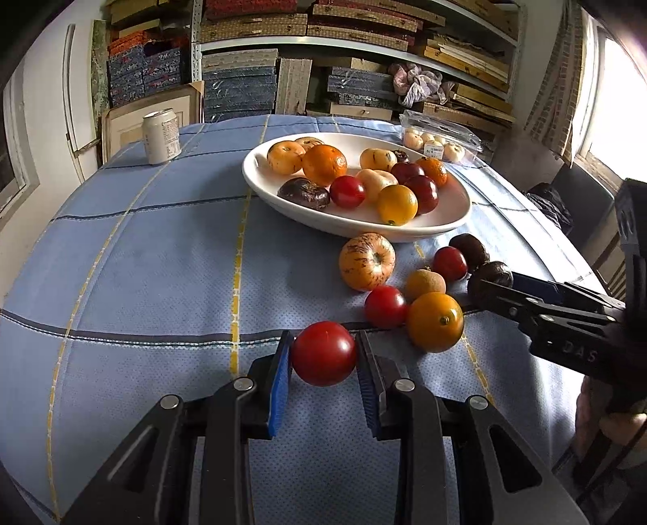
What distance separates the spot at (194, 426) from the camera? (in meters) 0.062 meters
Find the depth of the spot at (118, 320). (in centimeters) 13.5 centimeters
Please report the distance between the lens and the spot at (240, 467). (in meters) 0.044 meters
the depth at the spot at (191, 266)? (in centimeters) 17.8 centimeters
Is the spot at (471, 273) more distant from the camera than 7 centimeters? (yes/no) yes
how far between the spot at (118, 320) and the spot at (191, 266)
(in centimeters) 7.6 centimeters
